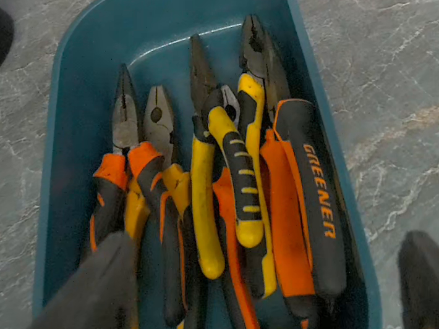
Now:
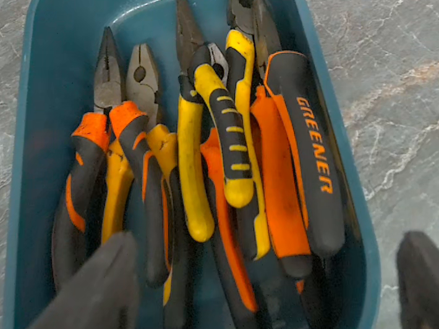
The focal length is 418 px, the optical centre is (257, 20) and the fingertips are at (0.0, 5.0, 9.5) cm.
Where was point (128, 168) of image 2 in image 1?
[144, 205]
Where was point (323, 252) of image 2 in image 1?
[326, 294]
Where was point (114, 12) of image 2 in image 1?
[131, 53]
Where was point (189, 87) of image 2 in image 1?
[202, 128]
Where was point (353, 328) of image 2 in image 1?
out of view
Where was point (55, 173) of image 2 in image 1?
[77, 212]
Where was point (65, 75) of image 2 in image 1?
[86, 115]
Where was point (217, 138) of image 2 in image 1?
[229, 179]
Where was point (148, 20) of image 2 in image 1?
[164, 62]
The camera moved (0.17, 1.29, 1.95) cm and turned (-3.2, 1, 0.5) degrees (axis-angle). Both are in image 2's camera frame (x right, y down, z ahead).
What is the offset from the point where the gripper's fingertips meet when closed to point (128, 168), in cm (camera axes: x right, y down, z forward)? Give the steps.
In image 1: (144, 205)
Lens distortion: small
With the camera's turn undone = (144, 205) rotated by (3.2, -1, -0.5) degrees = (140, 180)
Disparity in x = 140 - 128 = 12 px
Pixels from centre = 140 - 257 = -117 px
Depth = (focal length * move right - pixels from centre * move ahead) / disparity = (418 * 0.17 - (-117) * 1.95) / 12 = (71.06 - (-228.15)) / 12 = 299.21 / 12 = 24.9 cm
Right of the camera ~ -7.7 cm
Down from the camera ~ 8.3 cm
From the fingertips = (right, down, depth) - fingertips = (-7.7, 8.3, 24.9) - (0.0, 5.0, 9.5) = (-7.7, 3.3, 15.4) cm
Between the fingers? no
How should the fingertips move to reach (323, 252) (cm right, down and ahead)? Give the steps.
In image 1: (326, 294)
Lens distortion: small
With the camera's turn undone = (326, 294) rotated by (3.2, -1, -0.5) degrees = (319, 261)
Disparity in y = 261 - 252 = 9 px, too small to triangulate
Depth ~ 16.5 cm
Right of the camera ~ 2.6 cm
Down from the camera ~ 8.6 cm
From the fingertips = (right, down, depth) - fingertips = (2.6, 8.6, 16.5) - (0.0, 5.0, 9.5) = (2.6, 3.6, 7.0) cm
Between the fingers? no
